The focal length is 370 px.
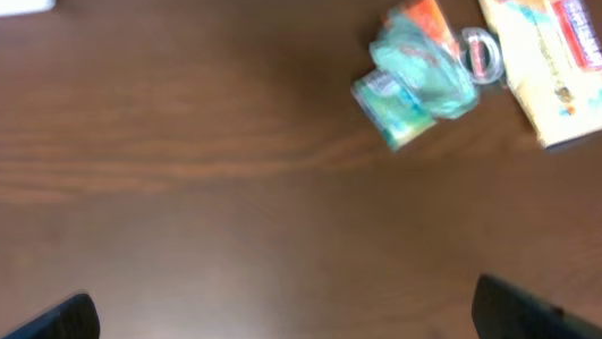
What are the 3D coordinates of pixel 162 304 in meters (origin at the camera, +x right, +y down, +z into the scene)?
(-0.137, 0.134, 0.352)

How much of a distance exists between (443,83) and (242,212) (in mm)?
235

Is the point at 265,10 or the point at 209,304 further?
the point at 265,10

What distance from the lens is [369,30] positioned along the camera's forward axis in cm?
42.8

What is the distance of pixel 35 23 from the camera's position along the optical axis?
0.367 meters

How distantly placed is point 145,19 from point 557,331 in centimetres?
42.8

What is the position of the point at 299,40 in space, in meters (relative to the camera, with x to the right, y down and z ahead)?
(-0.002, -0.143, 0.412)

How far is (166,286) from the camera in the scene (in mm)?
355

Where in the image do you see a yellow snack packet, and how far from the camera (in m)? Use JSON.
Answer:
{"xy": [556, 51], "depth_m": 0.403}

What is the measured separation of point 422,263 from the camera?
40.0cm

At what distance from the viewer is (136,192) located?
14.25 inches

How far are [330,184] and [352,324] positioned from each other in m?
0.147

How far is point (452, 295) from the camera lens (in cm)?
40.1

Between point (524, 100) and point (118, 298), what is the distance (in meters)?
0.474

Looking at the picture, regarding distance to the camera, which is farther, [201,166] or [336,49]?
[336,49]

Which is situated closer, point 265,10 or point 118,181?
point 118,181

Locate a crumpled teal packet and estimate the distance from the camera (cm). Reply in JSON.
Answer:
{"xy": [413, 74], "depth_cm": 36.4}

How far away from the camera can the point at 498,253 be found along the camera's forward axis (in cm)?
41.5

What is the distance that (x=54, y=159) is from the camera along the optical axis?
1.157 ft
